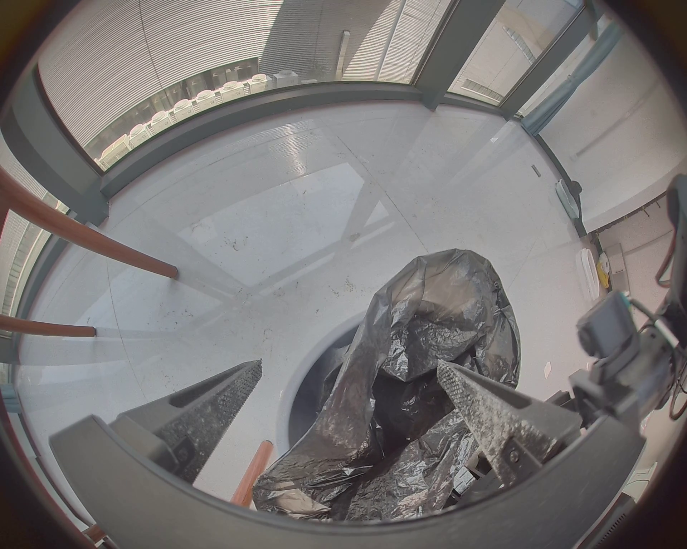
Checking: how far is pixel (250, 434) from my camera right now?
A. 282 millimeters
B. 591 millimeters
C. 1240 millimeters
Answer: A
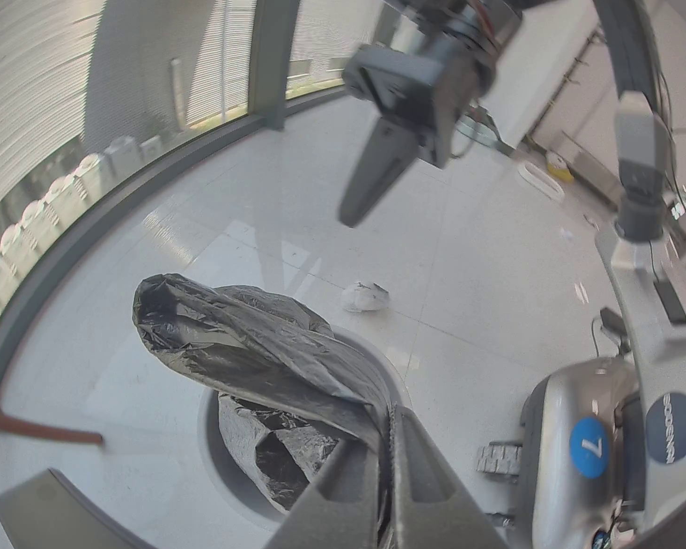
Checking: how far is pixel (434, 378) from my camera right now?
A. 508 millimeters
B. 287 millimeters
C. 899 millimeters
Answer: A
